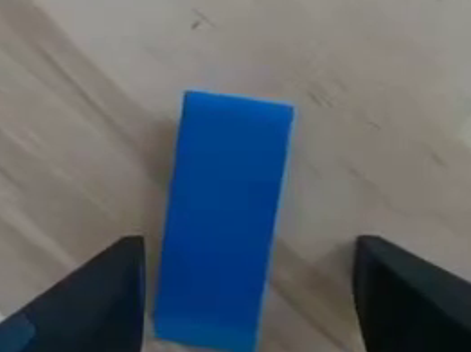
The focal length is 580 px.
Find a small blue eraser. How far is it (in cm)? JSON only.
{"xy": [232, 146], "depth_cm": 10.1}
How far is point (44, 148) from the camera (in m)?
0.118
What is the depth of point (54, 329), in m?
0.069
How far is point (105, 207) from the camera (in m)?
0.117
